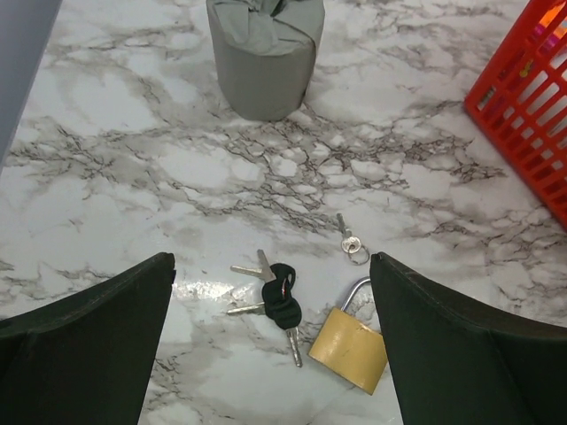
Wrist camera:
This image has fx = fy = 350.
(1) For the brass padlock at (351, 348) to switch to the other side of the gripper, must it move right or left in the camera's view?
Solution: Left
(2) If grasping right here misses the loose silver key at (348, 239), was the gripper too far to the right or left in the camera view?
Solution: Left
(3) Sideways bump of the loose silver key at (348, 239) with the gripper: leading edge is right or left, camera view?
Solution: Right
